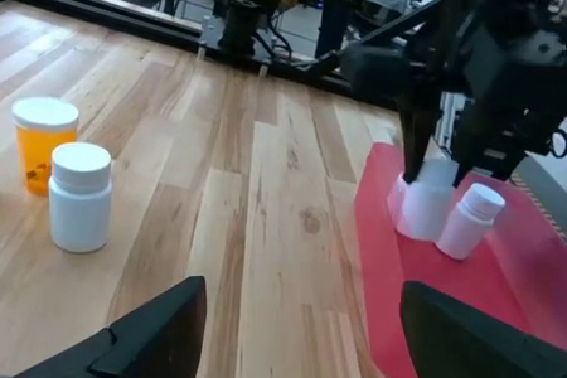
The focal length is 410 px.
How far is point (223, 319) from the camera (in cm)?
28.8
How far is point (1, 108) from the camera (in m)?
0.41
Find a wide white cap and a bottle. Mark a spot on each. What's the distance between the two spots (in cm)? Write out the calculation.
Wide white cap: pixel (81, 159), depth: about 26.5 cm
Bottle: pixel (81, 184), depth: about 26.3 cm
Offset across the image: about 1.7 cm
Depth offset = 26.5 - 26.3 = 0.2 cm
Total distance = sqrt(offset across the image^2 + depth offset^2) = sqrt(1.7^2 + 0.2^2) = 1.7 cm
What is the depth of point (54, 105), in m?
0.31
